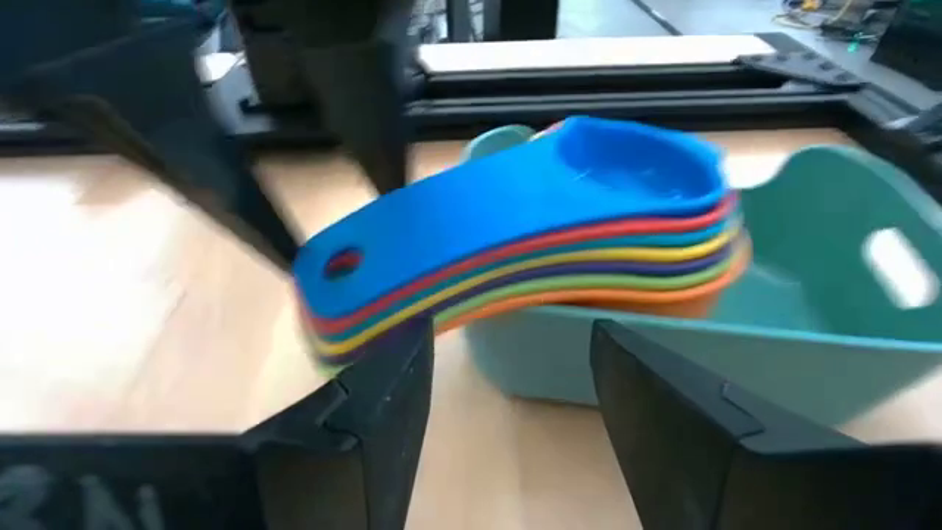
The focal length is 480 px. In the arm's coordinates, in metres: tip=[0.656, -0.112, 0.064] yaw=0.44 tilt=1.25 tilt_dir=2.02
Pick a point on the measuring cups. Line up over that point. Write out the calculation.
Measuring cups: at (589, 236)
Going straight down, the gripper lands at: (508, 480)
Offset right in the picture ≈ 0.020 m
Offset up in the picture ≈ 0.022 m
Picture right, in the arm's axes = (cos(yaw), sin(yaw)) = (cos(0.44), sin(0.44)) = (0.905, 0.426)
Picture up, in the arm's axes = (-sin(yaw), cos(yaw)) = (-0.426, 0.905)
Move = offset right × picture right + offset up × picture up = 0.020 × (0.905, 0.426) + 0.022 × (-0.426, 0.905) = (0.009, 0.028) m
Goal = tip + move = (0.656, -0.112) + (0.009, 0.028) = (0.665, -0.084) m
Distance to move = √(0.009² + 0.028²) = 0.029 m
Lined up to begin with (within 0.02 m)? 0.029 ≥ 0.02, so no
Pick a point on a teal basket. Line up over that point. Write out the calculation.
Teal basket: at (824, 280)
Going straight down, the gripper lands at: (508, 480)
Offset right in the picture ≈ 0.128 m
Offset up in the picture ≈ 0.065 m
Picture right, in the arm's axes = (cos(yaw), sin(yaw)) = (cos(0.44), sin(0.44)) = (0.905, 0.426)
Picture up, in the arm's axes = (-sin(yaw), cos(yaw)) = (-0.426, 0.905)
Move = offset right × picture right + offset up × picture up = 0.128 × (0.905, 0.426) + 0.065 × (-0.426, 0.905) = (0.088, 0.113) m
Goal = tip + move = (0.656, -0.112) + (0.088, 0.113) = (0.744, 0.001) m
Distance to move = √(0.088² + 0.113²) = 0.143 m
Lined up to begin with (within 0.02 m)? 0.143 ≥ 0.02, so no
